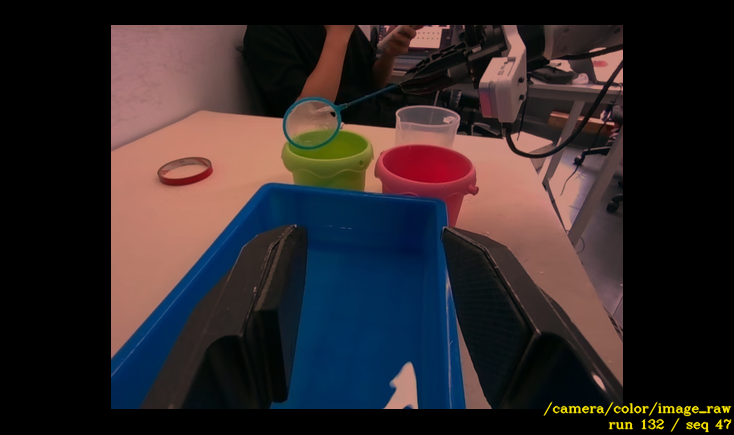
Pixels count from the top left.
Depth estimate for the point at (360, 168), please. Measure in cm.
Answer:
Approximately 34.4 centimetres.
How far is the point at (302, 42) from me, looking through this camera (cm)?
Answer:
Depth: 85.6 centimetres.
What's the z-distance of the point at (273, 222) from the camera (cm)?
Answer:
The point at (273, 222) sits about 32.5 centimetres away.
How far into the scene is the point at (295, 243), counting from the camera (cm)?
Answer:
The depth is 7.8 centimetres.
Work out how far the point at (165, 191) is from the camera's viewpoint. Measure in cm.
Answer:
About 45.2 centimetres.
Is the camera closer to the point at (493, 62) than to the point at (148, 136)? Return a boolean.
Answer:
True
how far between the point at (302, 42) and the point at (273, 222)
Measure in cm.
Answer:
72.9 centimetres
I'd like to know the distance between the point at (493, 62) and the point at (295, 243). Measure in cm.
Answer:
21.4 centimetres
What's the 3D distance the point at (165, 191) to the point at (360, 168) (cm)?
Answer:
Approximately 30.5 centimetres.
